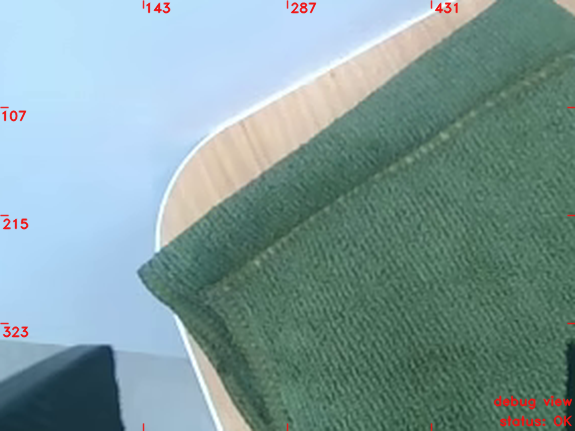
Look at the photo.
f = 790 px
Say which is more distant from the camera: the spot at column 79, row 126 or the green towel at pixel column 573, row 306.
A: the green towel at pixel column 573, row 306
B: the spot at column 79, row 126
B
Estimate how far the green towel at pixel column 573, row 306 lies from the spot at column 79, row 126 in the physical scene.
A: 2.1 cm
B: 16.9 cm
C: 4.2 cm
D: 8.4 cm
B
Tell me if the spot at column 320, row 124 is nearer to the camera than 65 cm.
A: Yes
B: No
A
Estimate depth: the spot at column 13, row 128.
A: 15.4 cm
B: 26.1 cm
B
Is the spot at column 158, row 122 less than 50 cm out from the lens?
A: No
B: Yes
B
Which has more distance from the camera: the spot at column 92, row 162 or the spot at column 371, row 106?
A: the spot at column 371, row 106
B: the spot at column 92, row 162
B
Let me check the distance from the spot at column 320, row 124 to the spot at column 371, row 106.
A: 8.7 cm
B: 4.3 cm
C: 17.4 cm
B
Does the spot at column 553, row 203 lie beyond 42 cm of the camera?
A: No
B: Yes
A
